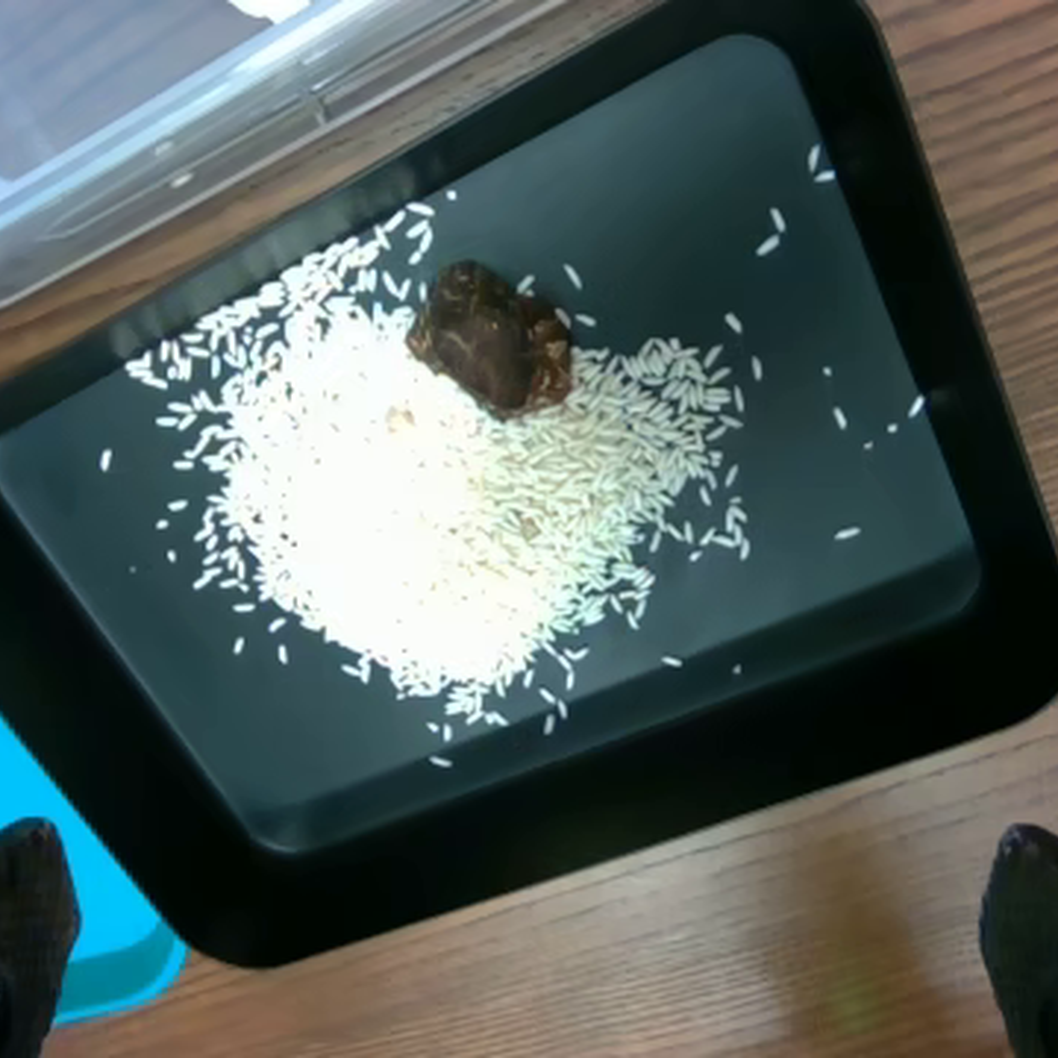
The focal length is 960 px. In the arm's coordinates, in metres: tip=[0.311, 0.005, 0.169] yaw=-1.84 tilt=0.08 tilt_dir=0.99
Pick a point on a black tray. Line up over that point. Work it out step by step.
Black tray: pixel (292, 839)
Where the gripper would land: (576, 400)
Error right in the picture ~ -0.093 m
Error up in the picture ~ -0.157 m
Picture right, in the arm's axes = (cos(yaw), sin(yaw)) = (cos(-1.84), sin(-1.84)) = (-0.266, -0.964)
Picture up, in the arm's axes = (-sin(yaw), cos(yaw)) = (0.964, -0.266)
Move = error right * picture right + error up * picture up = -0.093 * (-0.266, -0.964) + (-0.157) * (0.964, -0.266) = (-0.127, 0.131) m
Goal = tip + move = (0.311, 0.005) + (-0.127, 0.131) = (0.184, 0.136) m
Length of the move = sqrt((-0.127)**2 + 0.131**2) = 0.182 m
Lined up before moving (within 0.02 m)? 0.182 >= 0.02, so no
